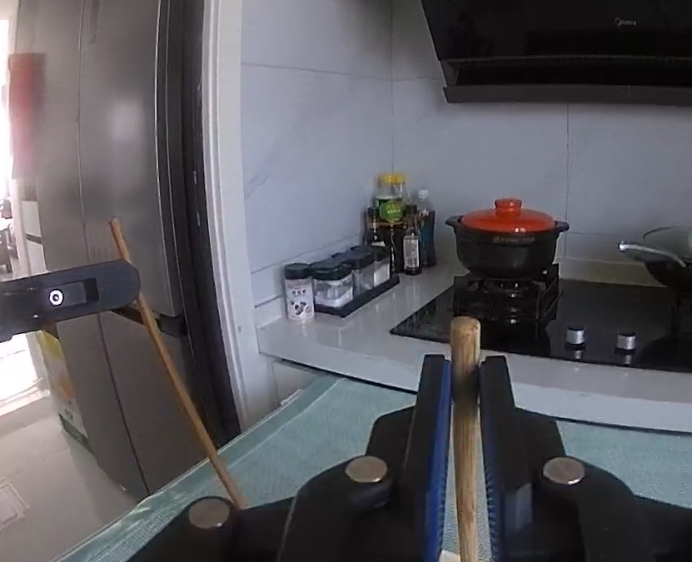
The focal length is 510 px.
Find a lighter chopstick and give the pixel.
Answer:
(465,455)

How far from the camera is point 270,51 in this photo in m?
0.921

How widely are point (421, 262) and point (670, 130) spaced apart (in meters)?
0.698

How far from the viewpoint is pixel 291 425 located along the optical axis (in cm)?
77.2

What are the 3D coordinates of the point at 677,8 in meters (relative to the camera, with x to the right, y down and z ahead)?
(0.617, -0.526, 0.727)

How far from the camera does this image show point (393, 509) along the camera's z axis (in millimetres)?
76

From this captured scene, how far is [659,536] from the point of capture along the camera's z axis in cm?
6.0

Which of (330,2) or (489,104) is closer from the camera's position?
(330,2)

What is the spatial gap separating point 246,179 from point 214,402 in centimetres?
46.6

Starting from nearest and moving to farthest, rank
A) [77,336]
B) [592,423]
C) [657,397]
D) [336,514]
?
[336,514], [657,397], [592,423], [77,336]

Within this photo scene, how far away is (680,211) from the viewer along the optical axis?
3.248 ft

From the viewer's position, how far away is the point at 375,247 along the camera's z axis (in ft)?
3.955

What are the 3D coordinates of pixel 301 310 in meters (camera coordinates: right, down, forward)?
(-0.088, 0.057, 1.006)

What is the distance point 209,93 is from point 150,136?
21.7cm

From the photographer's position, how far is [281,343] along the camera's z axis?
975 mm

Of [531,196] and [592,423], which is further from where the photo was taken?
[531,196]

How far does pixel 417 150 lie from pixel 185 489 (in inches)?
40.52

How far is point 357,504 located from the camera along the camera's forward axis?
74 mm
